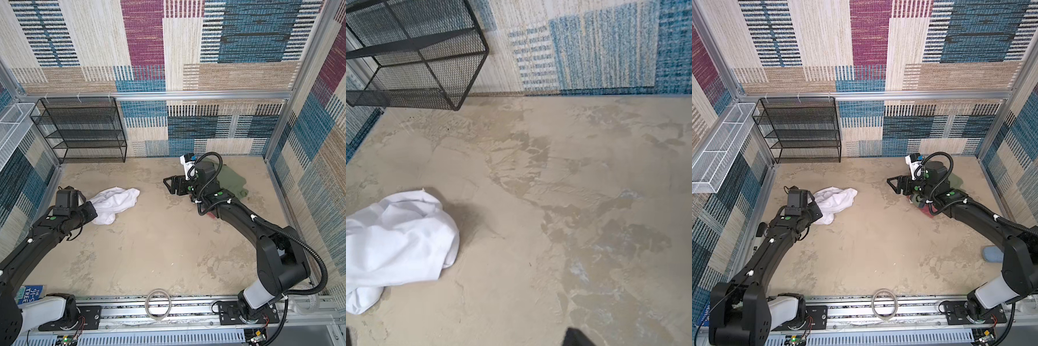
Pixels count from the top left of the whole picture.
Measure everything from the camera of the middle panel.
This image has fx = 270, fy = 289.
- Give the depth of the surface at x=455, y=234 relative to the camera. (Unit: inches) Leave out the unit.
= 13.4
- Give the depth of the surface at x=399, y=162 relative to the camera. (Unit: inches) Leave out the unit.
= 20.5
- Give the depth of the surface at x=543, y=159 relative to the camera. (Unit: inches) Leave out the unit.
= 16.1
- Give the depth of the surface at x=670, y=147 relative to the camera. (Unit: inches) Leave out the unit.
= 14.3
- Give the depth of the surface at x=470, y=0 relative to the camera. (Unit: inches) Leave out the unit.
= 16.9
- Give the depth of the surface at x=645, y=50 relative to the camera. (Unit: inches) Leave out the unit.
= 15.9
